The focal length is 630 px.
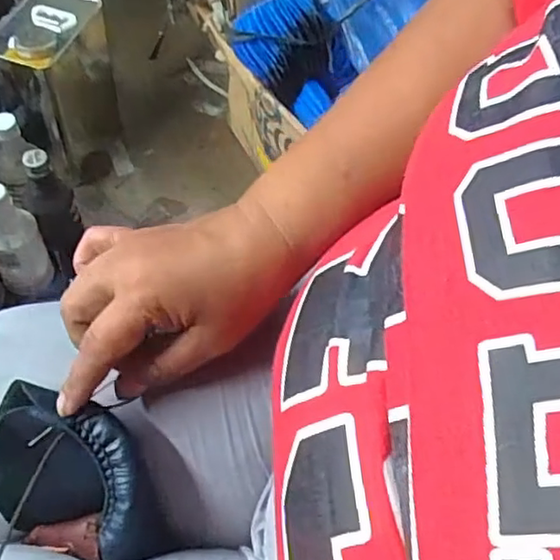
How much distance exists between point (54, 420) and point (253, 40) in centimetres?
60.1

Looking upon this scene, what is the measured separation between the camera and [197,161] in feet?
3.279

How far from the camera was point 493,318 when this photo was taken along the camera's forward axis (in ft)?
0.540

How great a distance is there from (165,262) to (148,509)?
0.454ft

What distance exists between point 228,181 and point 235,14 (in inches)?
9.73

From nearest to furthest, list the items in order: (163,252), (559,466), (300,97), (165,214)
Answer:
(559,466)
(163,252)
(300,97)
(165,214)

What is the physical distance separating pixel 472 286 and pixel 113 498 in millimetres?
225

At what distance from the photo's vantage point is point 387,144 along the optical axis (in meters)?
0.313

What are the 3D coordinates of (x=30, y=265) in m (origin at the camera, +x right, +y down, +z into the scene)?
(-0.314, -0.018, 0.768)

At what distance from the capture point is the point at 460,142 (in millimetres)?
194

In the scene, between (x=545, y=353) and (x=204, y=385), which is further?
(x=204, y=385)

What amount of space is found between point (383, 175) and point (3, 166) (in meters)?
0.689

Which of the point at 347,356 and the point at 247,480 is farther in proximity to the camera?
the point at 247,480

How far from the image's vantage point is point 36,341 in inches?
13.63

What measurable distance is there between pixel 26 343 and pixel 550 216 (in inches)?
11.17

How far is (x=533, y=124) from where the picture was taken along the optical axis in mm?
175

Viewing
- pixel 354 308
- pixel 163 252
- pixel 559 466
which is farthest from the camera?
pixel 163 252

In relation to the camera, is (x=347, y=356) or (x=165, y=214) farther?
(x=165, y=214)

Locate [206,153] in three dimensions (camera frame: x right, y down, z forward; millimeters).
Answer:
(-119, -203, 1005)

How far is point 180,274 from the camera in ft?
0.969

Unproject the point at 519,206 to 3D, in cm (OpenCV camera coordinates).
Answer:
(6.1, -1.9, 17.0)

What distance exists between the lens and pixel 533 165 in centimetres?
17.1

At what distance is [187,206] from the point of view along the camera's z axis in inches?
37.81
